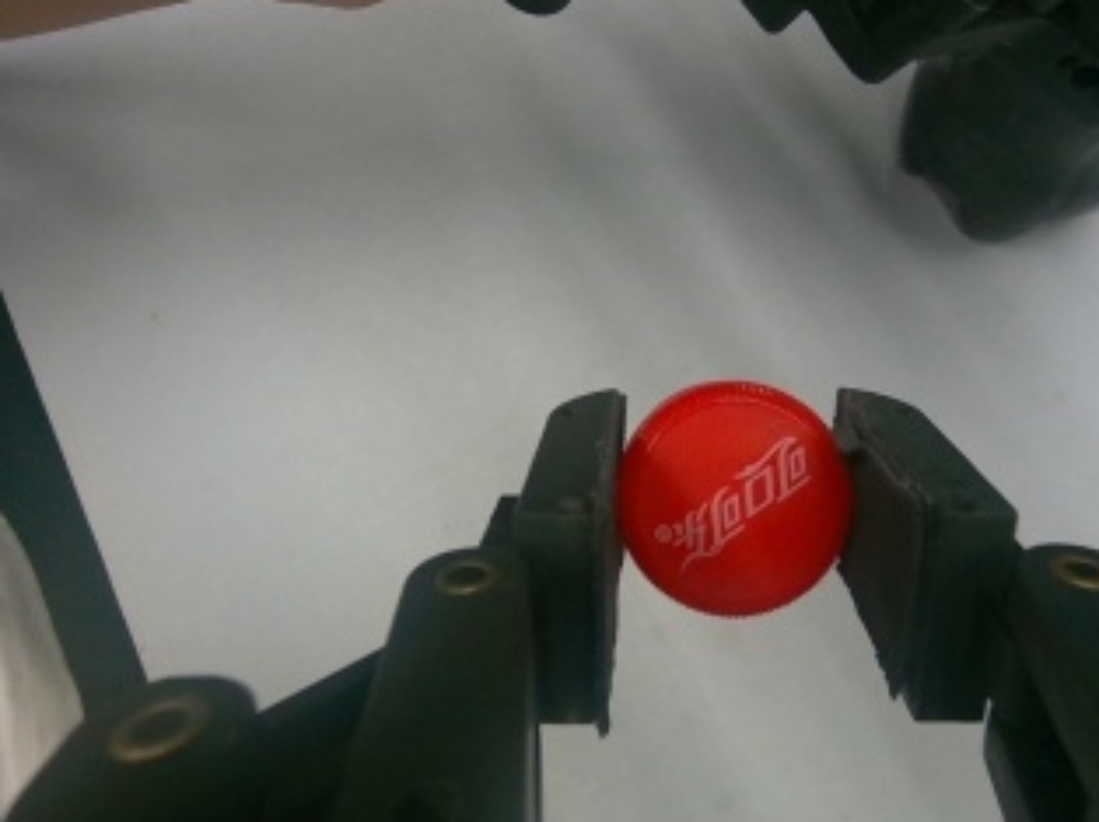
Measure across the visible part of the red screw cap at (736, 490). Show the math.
Actual size ≈ 2.7 cm
Edge pixels: (736, 383), (736, 613)
Apparent size = 613 − 383 = 230 px
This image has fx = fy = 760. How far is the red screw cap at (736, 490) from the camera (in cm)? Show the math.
Distance = focal length × actual size / apparent size = 760 × 2.7 / 230 = 8.9 cm
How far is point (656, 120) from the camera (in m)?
0.219
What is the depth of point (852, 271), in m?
0.205
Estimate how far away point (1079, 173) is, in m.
0.157
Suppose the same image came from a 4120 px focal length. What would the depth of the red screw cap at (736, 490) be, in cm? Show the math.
Distance = focal length × actual size / apparent size = 4120 × 2.7 / 230 = 48.4 cm
